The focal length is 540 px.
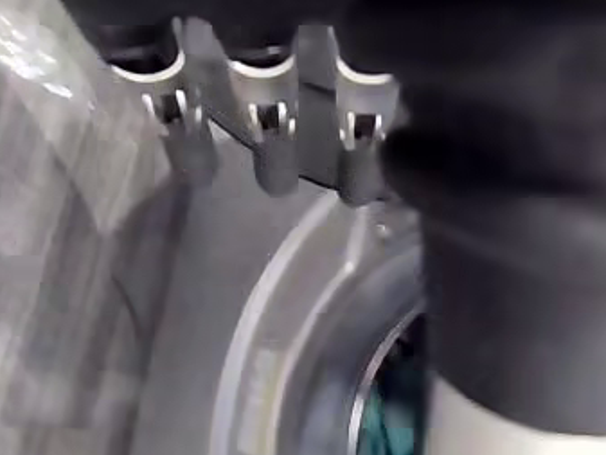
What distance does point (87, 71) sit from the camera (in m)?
0.621

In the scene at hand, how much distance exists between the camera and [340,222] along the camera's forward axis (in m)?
0.396

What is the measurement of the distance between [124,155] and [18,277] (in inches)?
6.79

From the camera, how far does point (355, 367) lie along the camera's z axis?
1.264 ft

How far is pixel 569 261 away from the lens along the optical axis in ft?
0.210

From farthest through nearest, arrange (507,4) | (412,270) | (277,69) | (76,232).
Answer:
(76,232)
(412,270)
(277,69)
(507,4)

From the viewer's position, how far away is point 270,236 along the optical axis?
451 millimetres

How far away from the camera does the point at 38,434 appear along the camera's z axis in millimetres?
560

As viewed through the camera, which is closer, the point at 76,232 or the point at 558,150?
the point at 558,150

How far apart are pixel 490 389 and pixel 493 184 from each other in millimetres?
35

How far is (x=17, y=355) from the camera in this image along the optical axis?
0.556 m

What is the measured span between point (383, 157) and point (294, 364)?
329mm

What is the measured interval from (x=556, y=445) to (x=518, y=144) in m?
0.050

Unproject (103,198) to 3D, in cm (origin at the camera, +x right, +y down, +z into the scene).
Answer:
(-21.7, -2.9, 62.2)

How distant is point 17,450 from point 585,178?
24.68 inches

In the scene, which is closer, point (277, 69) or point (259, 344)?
point (277, 69)

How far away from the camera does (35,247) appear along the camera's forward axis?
57.7 centimetres

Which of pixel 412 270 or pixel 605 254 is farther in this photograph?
pixel 412 270

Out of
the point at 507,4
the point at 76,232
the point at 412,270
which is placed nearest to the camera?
the point at 507,4

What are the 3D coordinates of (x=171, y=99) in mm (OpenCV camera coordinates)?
(-33, -31, 145)

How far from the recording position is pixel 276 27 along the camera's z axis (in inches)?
3.03

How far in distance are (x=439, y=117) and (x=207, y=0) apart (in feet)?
0.116

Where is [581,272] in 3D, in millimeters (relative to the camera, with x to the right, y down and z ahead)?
(34, 5, 64)
